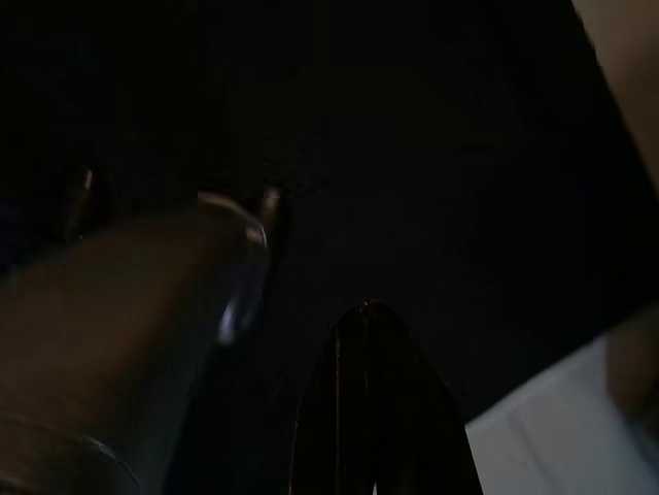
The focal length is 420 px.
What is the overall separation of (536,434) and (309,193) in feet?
1.853

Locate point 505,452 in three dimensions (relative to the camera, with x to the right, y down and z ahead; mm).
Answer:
(301, 360, 692)

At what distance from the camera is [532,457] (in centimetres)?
70.5

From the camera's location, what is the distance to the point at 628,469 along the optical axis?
75.2 centimetres

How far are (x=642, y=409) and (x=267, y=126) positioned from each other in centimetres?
82.1

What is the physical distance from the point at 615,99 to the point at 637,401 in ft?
1.740

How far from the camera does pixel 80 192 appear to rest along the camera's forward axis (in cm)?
60.3

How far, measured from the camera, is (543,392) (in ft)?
2.285

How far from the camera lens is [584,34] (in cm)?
61.7

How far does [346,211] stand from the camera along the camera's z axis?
0.614m

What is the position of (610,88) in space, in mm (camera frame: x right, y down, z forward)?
(445, -235, 647)

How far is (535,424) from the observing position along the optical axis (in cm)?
69.9

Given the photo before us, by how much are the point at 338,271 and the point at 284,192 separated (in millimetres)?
142

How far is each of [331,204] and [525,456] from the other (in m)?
0.547

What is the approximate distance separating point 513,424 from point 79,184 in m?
0.784

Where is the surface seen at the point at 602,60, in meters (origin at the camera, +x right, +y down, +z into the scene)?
(0.424, -0.273, 0.633)

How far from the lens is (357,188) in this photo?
612mm

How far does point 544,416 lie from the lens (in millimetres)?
701
